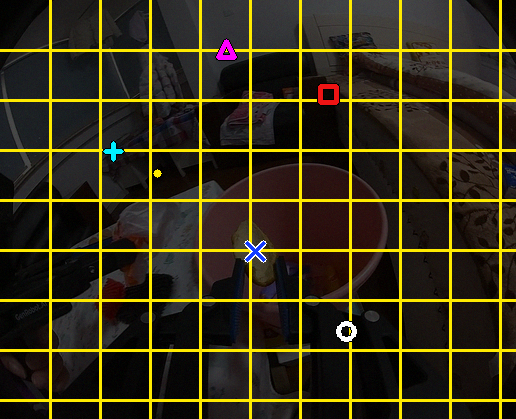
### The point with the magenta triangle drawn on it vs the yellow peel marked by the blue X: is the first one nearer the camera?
No.

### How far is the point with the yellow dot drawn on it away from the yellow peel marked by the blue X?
2.273 m.

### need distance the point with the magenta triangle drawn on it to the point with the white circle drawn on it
2.114 m.

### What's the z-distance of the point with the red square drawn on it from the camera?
1.006 m.

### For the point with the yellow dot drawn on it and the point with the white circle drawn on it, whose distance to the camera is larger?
The point with the yellow dot drawn on it.

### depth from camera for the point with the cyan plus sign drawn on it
1.608 m.

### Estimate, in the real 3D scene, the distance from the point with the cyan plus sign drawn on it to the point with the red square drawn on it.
2.054 m.

